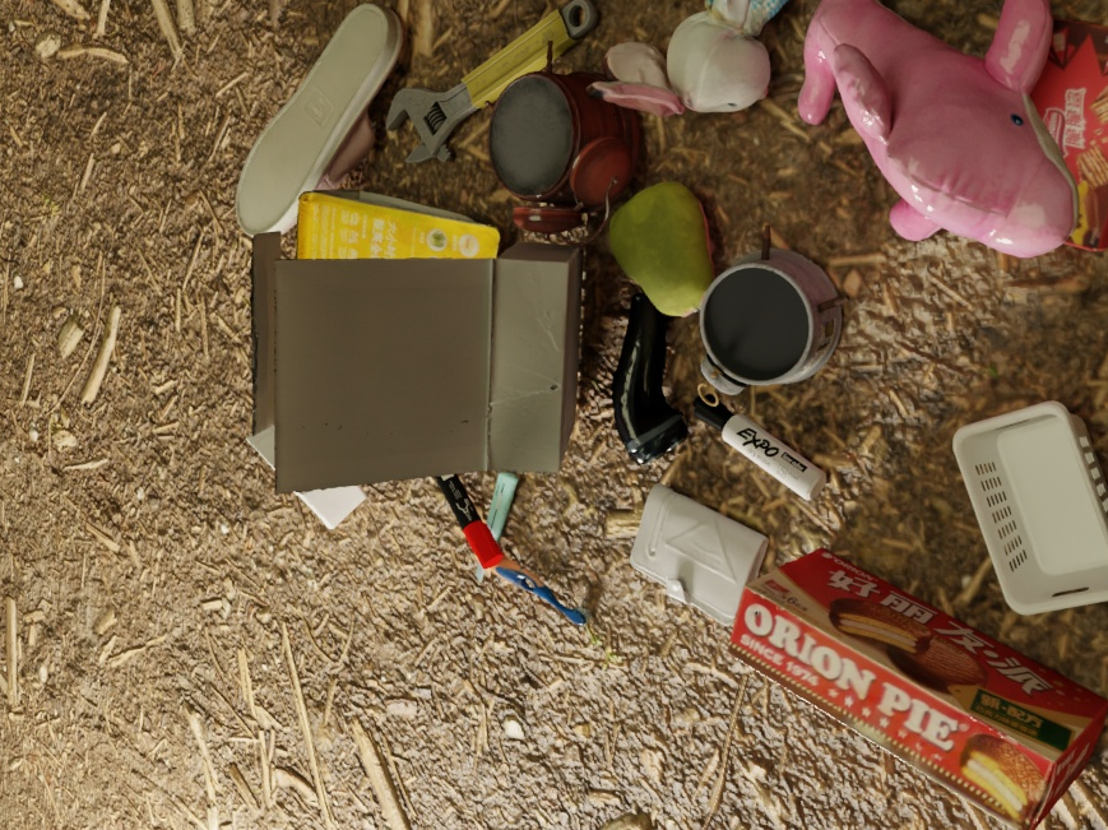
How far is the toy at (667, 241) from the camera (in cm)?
92.4
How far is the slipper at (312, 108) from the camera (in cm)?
116.0
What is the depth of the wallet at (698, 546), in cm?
96.3
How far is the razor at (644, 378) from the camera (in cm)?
95.8
